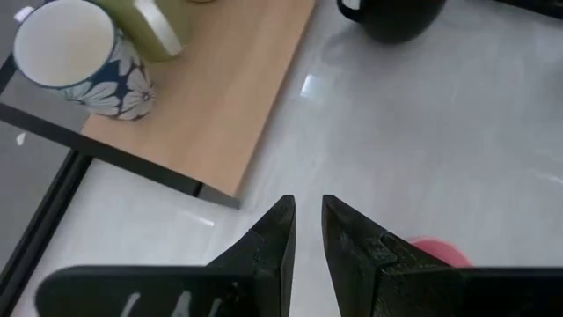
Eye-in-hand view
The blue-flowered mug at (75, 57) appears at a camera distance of 9.1 in.
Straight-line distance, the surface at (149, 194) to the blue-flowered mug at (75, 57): 7.0 in.
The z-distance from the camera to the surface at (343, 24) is 16.4 in.
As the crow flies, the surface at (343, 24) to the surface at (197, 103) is 9.6 in.
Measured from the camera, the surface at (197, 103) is 13.1 in away.
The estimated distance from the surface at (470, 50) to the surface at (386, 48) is 4.9 in.
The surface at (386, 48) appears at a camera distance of 16.1 in.
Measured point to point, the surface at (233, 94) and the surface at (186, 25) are 3.8 in apart.
